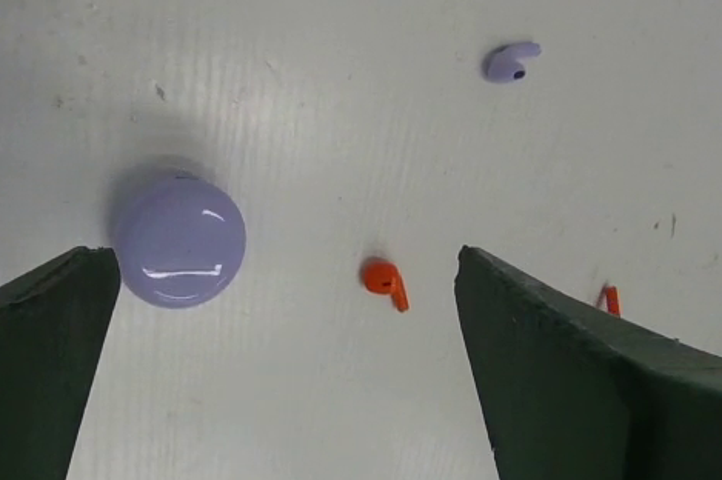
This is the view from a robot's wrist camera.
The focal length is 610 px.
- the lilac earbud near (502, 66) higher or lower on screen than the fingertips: higher
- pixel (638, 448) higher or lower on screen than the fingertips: lower
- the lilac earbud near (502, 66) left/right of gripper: right
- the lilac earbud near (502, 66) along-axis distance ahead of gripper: 5.2 in
